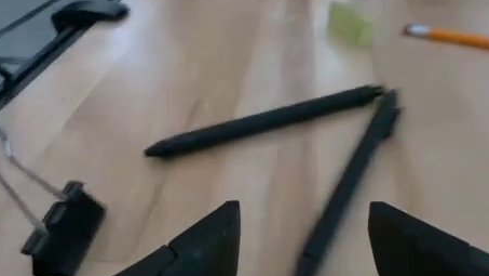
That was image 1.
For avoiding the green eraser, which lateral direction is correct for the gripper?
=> Left.
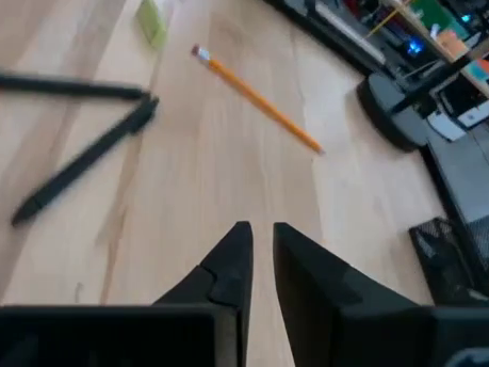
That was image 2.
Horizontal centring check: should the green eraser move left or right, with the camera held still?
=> Right.
